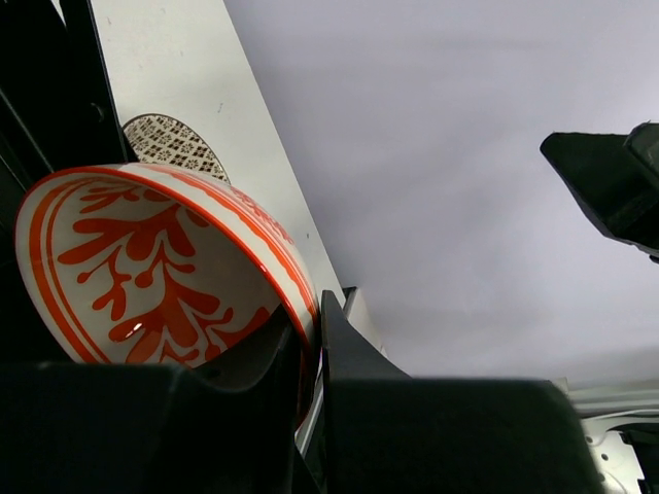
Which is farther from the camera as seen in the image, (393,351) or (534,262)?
(393,351)

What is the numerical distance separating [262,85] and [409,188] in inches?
10.13

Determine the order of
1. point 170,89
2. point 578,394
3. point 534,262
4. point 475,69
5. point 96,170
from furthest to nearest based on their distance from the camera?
point 578,394, point 534,262, point 475,69, point 170,89, point 96,170

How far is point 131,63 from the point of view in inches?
12.79

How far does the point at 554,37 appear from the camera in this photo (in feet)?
1.540

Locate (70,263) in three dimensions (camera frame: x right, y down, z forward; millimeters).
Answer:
(-95, 5, 147)

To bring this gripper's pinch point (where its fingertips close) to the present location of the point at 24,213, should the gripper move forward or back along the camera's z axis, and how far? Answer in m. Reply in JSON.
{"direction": "back", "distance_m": 0.022}

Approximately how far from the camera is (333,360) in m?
0.081

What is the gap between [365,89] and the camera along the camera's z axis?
0.544m

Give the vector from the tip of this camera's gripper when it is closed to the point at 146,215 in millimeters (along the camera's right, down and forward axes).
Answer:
(-62, -30, 0)

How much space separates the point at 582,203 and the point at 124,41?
1.190 ft

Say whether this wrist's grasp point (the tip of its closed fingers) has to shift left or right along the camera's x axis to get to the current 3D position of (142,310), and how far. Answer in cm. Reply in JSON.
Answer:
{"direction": "left", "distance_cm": 6.9}

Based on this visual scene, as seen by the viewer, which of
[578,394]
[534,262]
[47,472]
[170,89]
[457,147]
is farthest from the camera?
[578,394]

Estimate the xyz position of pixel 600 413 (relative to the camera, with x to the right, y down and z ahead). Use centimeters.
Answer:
(44.7, 26.8, 65.3)

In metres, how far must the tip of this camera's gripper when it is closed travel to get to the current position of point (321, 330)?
0.048

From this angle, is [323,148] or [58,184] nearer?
[58,184]

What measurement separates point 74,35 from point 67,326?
0.108 metres

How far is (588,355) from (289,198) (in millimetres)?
560

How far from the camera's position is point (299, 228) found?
1.822 ft

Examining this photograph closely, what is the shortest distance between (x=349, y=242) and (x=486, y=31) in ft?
1.135

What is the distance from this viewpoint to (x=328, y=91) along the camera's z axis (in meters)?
0.555

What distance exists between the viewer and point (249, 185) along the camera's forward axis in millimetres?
457

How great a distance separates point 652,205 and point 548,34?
0.323 meters

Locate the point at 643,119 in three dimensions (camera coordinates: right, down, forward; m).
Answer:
(0.384, -0.158, 0.486)

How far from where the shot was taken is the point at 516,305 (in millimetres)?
650

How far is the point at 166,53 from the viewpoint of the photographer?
37.1 centimetres

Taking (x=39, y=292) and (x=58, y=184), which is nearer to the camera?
(x=58, y=184)
